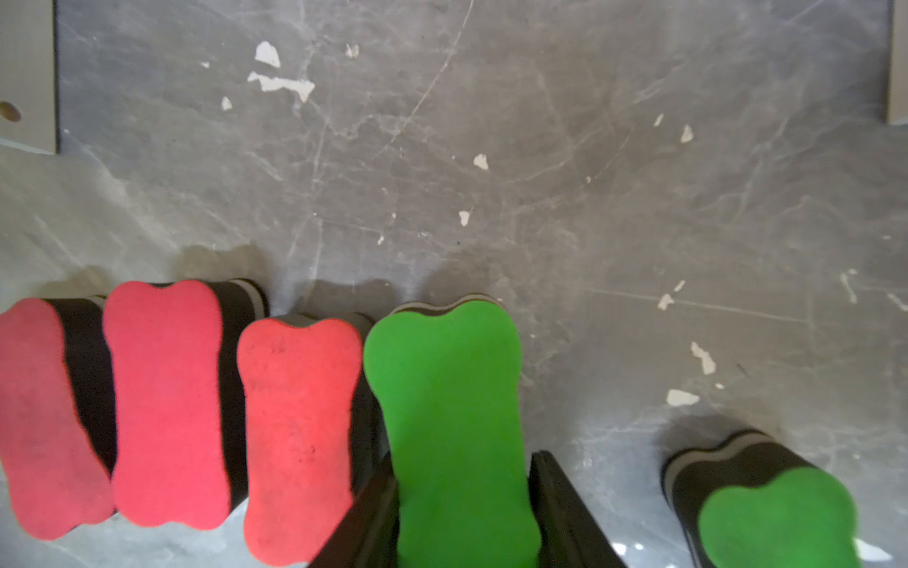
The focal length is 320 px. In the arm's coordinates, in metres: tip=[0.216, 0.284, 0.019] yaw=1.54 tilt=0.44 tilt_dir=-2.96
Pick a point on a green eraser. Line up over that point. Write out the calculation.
Green eraser: pixel (455, 417)
Going straight down, the gripper lands at: (465, 468)
Offset right in the image ≈ -0.001 m
Offset up in the image ≈ 0.021 m
Image right, in the arm's axes = (cos(yaw), sin(yaw)) = (cos(1.54), sin(1.54)) = (0.031, 1.000)
Image up, in the arm's axes = (-sin(yaw), cos(yaw)) = (-1.000, 0.031)
Move = offset right × image right + offset up × image up = -0.001 × (0.031, 1.000) + 0.021 × (-1.000, 0.031) = (-0.021, 0.000) m
New position = tip + move = (0.216, 0.284) + (-0.021, 0.000) = (0.195, 0.284) m
Distance to move = √((-0.021)² + 0.000²) = 0.021 m
Already lined up (within 0.02 m)? 0.021 ≥ 0.02, so no
